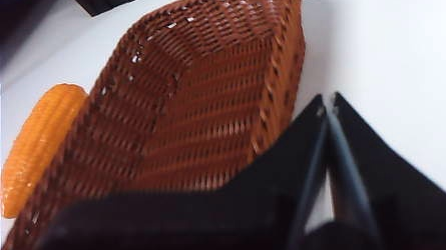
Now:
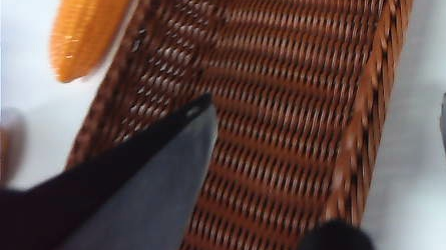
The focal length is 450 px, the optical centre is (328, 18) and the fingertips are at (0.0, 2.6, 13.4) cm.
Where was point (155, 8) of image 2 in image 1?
[100, 103]
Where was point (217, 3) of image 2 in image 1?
[156, 102]
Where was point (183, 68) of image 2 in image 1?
[125, 155]
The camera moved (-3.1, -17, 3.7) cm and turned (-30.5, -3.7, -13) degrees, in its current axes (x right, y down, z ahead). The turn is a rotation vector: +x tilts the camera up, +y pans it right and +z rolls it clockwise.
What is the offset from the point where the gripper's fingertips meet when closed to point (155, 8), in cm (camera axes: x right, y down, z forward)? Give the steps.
Match in image 1: (100, 103)
Lens distortion: small
Without the rotation = (100, 103) rotated by (30.5, 3.7, 13) degrees = (135, -196)
Shift in y = -196 − 8 = -204 px
Pixels from centre = -196 − 18 = -214 px
Depth = (focal length × move down − pixels from centre × move ahead) / shift = (450 × (-17) − (-214) × 3.7) / (-204) = (-7650 − (-791.8)) / (-204) = -6858.2 / (-204) = 33.6 cm
Right of the camera = (x − centre x) × depth / focal length = (155 − 328) × 33.6 / 450 = -12.9 cm
Down from the camera = (y − centre y) × depth / focal length = (8 − 18) × 33.6 / 450 = -0.7 cm
From the fingertips = (right, down, depth) − fingertips = (-12.9, -0.7, 33.6) − (0.0, 2.6, 13.4) = (-12.9, -3.3, 20.2) cm
Between the fingers? no
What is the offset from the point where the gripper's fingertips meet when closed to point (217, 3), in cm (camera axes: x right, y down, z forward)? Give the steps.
Match in image 1: (156, 102)
Lens distortion: small
Without the rotation = (156, 102) rotated by (30.5, 3.7, 13) degrees = (192, -183)
Shift in y = -183 − 3 = -186 px
Pixels from centre = -183 − 18 = -201 px
Depth = (focal length × move down − pixels from centre × move ahead) / shift = (450 × (-17) − (-201) × 3.7) / (-186) = (-7650 − (-743.7)) / (-186) = -6906.3 / (-186) = 37.1 cm
Right of the camera = (x − centre x) × depth / focal length = (217 − 328) × 37.1 / 450 = -9.2 cm
Down from the camera = (y − centre y) × depth / focal length = (3 − 18) × 37.1 / 450 = -1.2 cm
From the fingertips = (right, down, depth) − fingertips = (-9.2, -1.2, 37.1) − (0.0, 2.6, 13.4) = (-9.2, -3.8, 23.7) cm
Between the fingers? no
